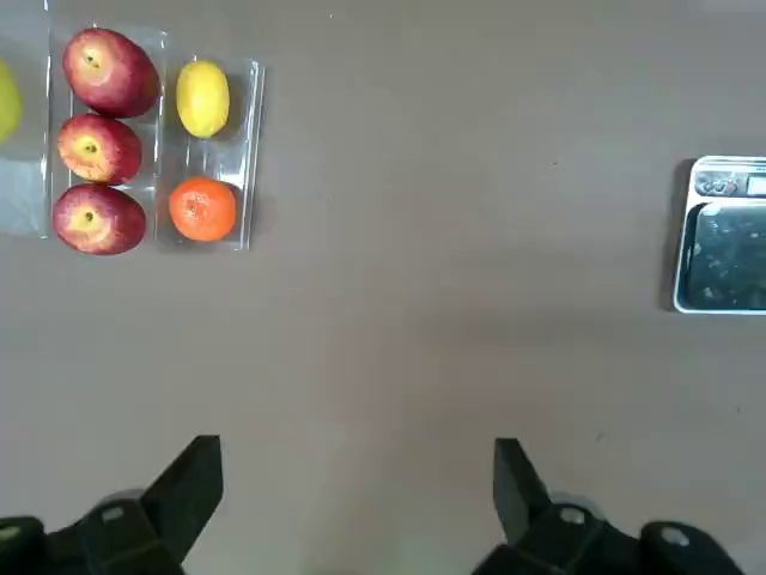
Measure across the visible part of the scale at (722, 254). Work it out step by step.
Actual size ≈ 20.5 cm
Edges: (719, 156), (719, 313)
Size in pixels = 313 − 156 = 157 px
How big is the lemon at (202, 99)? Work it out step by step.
Actual size ≈ 8.0 cm
Edges: (202, 60), (202, 137)
Size in pixels = 137 − 60 = 77 px
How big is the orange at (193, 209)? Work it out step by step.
Actual size ≈ 7.2 cm
Edges: (170, 209), (236, 209)
Size in pixels = 236 − 170 = 66 px
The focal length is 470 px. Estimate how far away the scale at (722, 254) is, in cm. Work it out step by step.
Depth = focal length × actual size ÷ size in pixels = 470 × 20.5 ÷ 157 = 61.4 cm
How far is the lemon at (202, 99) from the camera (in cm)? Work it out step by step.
Depth = focal length × actual size ÷ size in pixels = 470 × 8.0 ÷ 77 = 48.8 cm
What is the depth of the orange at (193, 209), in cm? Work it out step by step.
Depth = focal length × actual size ÷ size in pixels = 470 × 7.2 ÷ 66 = 51.3 cm
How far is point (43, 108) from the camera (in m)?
0.571
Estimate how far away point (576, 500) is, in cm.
69.0
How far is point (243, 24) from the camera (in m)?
0.570
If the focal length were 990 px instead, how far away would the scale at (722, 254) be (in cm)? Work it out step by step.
Depth = focal length × actual size ÷ size in pixels = 990 × 20.5 ÷ 157 = 129.3 cm
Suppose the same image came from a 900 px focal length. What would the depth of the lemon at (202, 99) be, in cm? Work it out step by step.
Depth = focal length × actual size ÷ size in pixels = 900 × 8.0 ÷ 77 = 93.5 cm
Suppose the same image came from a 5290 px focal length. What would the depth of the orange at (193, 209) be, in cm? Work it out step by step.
Depth = focal length × actual size ÷ size in pixels = 5290 × 7.2 ÷ 66 = 577.1 cm
